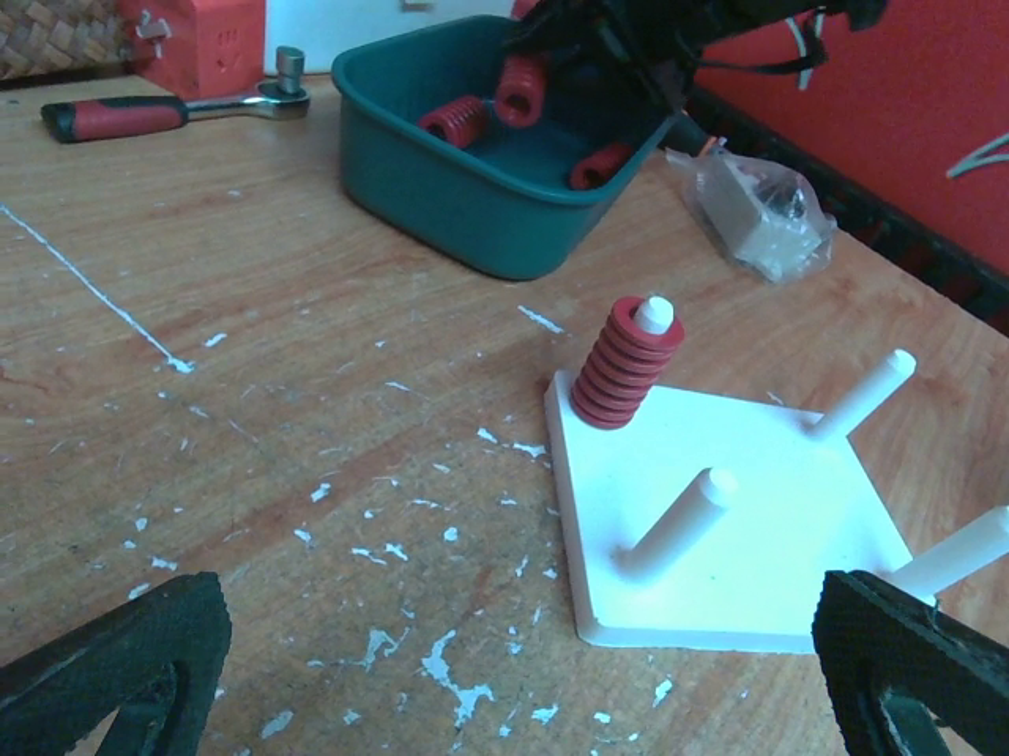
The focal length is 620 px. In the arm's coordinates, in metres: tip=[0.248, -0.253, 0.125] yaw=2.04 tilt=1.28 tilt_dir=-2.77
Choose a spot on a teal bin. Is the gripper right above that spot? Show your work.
Teal bin: pixel (492, 203)
Where the gripper would land: below the picture
Gap right in the picture ≈ 0.002 m
Gap up in the picture ≈ 0.233 m
Picture right, in the arm's axes = (cos(yaw), sin(yaw)) = (cos(2.04), sin(2.04)) = (-0.452, 0.892)
Picture up, in the arm's axes = (-sin(yaw), cos(yaw)) = (-0.892, -0.452)
Move = gap right * picture right + gap up * picture up = 0.002 * (-0.452, 0.892) + 0.233 * (-0.892, -0.452) = (-0.209, -0.104) m
Target = tip + move = (0.248, -0.253) + (-0.209, -0.104) = (0.039, -0.357) m
Length of the move = sqrt((-0.209)^2 + (-0.104)^2) = 0.233 m
Lined up (within 0.02 m)? 0.233 >= 0.02, so no
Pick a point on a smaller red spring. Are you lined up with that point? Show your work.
Smaller red spring: pixel (625, 363)
Where the gripper would land: below the picture
Gap right in the picture ≈ 0.059 m
Gap up in the picture ≈ 0.135 m
Picture right, in the arm's axes = (cos(yaw), sin(yaw)) = (cos(2.04), sin(2.04)) = (-0.452, 0.892)
Picture up, in the arm's axes = (-sin(yaw), cos(yaw)) = (-0.892, -0.452)
Move = gap right * picture right + gap up * picture up = 0.059 * (-0.452, 0.892) + 0.135 * (-0.892, -0.452) = (-0.147, -0.008) m
Target = tip + move = (0.248, -0.253) + (-0.147, -0.008) = (0.101, -0.261) m
Length of the move = sqrt((-0.147)^2 + (-0.008)^2) = 0.147 m
Lined up (within 0.02 m)? 0.147 >= 0.02, so no
